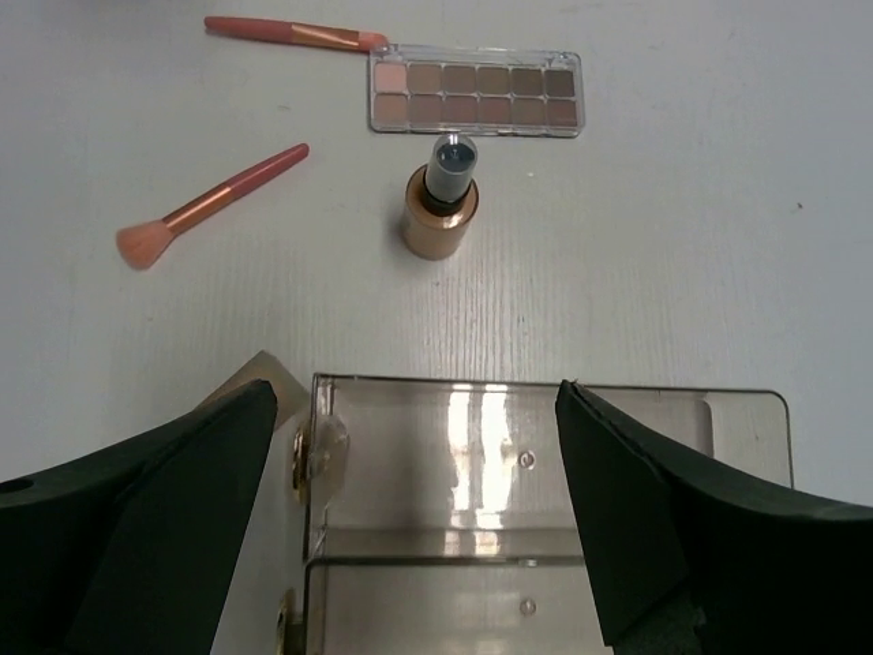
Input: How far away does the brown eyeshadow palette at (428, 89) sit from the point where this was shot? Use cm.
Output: Depth: 32.2 centimeters.
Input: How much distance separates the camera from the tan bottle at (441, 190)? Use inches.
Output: Roughly 9.3 inches.
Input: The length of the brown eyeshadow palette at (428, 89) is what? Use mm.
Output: Roughly 131 millimeters at its longest.
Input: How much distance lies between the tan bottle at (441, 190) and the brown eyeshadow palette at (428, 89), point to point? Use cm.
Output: That's roughly 12.1 centimeters.
